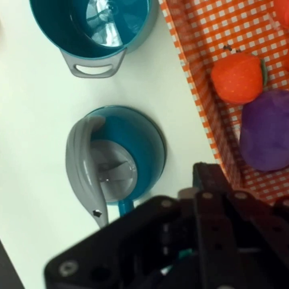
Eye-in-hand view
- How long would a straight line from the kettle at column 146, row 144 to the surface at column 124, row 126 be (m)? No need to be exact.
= 0.03
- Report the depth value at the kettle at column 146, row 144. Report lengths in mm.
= 332
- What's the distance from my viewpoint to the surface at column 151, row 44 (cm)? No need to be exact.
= 34
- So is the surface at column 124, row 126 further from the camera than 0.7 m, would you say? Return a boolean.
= False
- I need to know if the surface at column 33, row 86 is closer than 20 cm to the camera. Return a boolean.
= False
